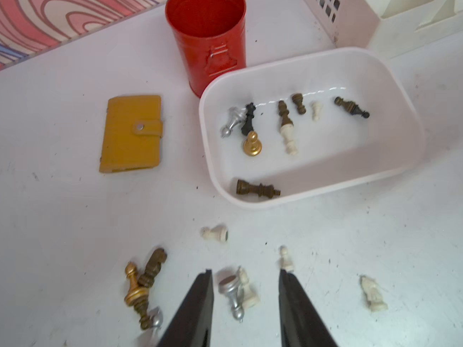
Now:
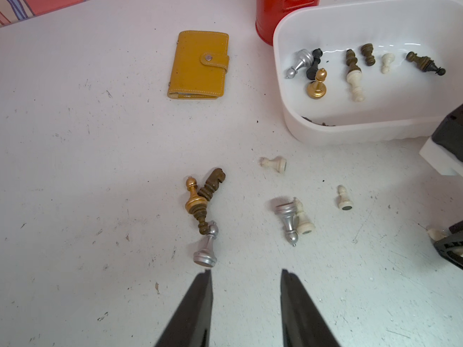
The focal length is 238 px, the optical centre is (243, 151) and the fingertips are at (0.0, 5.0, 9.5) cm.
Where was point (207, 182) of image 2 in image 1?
[146, 267]
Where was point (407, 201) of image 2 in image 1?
[345, 252]
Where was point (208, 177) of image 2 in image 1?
[148, 261]
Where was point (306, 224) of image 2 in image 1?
[250, 299]
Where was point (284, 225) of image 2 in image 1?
[230, 301]
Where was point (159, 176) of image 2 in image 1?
[96, 265]
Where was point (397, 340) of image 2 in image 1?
out of view
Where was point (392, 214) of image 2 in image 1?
[333, 269]
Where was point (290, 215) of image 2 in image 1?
[234, 292]
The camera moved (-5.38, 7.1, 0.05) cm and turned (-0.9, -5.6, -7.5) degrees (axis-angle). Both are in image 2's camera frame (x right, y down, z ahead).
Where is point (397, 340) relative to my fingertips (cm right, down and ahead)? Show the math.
Same point in image 1: out of view, so can't triangulate
Depth ≈ 22.4 cm
Right of the camera ≈ 14.5 cm
Down from the camera ≈ 16.7 cm
Offset = (right, down, depth) − fingertips = (14.5, 16.7, 22.4) − (0.0, 5.0, 9.5) = (14.5, 11.7, 12.9) cm
Between the fingers? no
